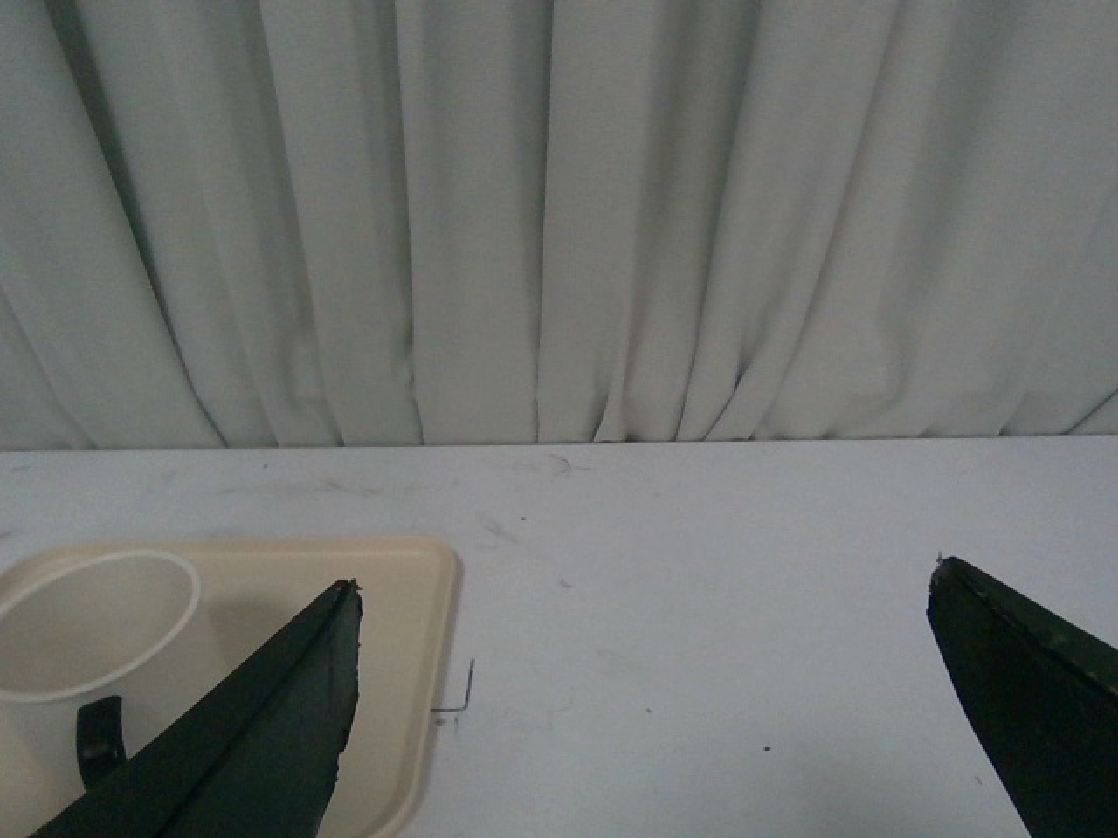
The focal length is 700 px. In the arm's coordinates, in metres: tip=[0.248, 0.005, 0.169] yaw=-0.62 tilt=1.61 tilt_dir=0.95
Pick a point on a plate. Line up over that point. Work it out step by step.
Plate: at (393, 699)
Going straight down, the gripper lands: below the picture
Gap right in the picture ≈ -0.109 m
Gap up in the picture ≈ 0.200 m
Picture right, in the arm's axes = (cos(yaw), sin(yaw)) = (cos(-0.62), sin(-0.62)) = (0.814, -0.581)
Picture up, in the arm's axes = (-sin(yaw), cos(yaw)) = (0.581, 0.814)
Move = gap right × picture right + gap up × picture up = -0.109 × (0.814, -0.581) + 0.200 × (0.581, 0.814) = (0.027, 0.226) m
Target = tip + move = (0.248, 0.005) + (0.027, 0.226) = (0.275, 0.231) m
Distance to move = √(0.027² + 0.226²) = 0.228 m
Lined up before moving (within 0.02 m)? 0.228 ≥ 0.02, so no
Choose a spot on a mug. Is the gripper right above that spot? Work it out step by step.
Mug: at (88, 629)
Going straight down, the gripper lands: below the picture
Gap right in the picture ≈ -0.265 m
Gap up in the picture ≈ 0.197 m
Picture right, in the arm's axes = (cos(yaw), sin(yaw)) = (cos(-0.62), sin(-0.62)) = (0.814, -0.581)
Picture up, in the arm's axes = (-sin(yaw), cos(yaw)) = (0.581, 0.814)
Move = gap right × picture right + gap up × picture up = -0.265 × (0.814, -0.581) + 0.197 × (0.581, 0.814) = (-0.101, 0.314) m
Target = tip + move = (0.248, 0.005) + (-0.101, 0.314) = (0.147, 0.319) m
Distance to move = √((-0.101)² + 0.314²) = 0.330 m
Lined up (within 0.02 m)? 0.330 ≥ 0.02, so no
